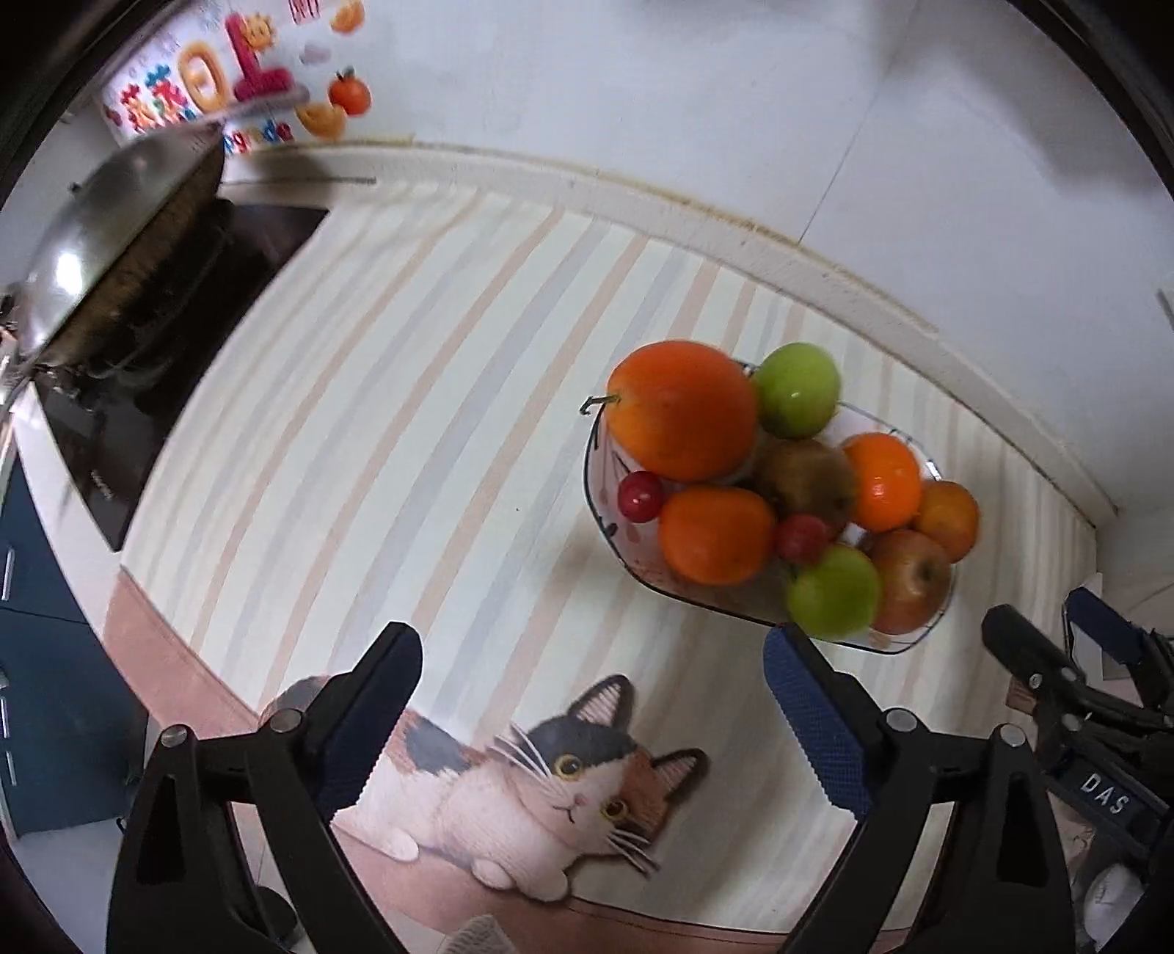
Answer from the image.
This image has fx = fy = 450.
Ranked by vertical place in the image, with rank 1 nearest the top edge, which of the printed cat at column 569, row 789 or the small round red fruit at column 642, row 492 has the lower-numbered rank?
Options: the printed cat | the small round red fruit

the small round red fruit

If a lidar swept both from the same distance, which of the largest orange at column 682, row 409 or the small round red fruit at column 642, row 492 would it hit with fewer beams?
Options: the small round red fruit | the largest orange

the small round red fruit

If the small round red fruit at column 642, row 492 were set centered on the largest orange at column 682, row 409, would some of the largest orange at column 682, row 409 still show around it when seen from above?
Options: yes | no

yes

